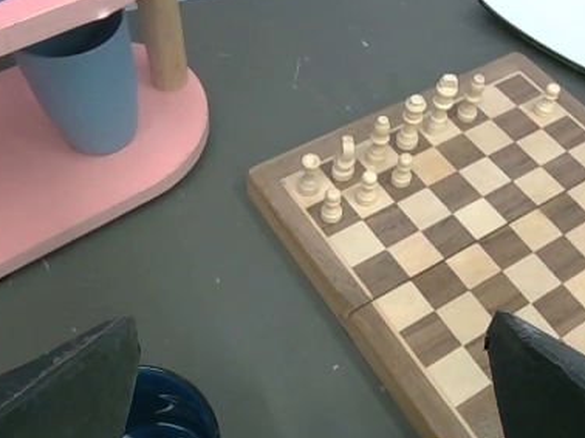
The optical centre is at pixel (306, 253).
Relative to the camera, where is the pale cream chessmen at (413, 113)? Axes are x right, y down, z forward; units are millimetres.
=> (80, -105, 453)
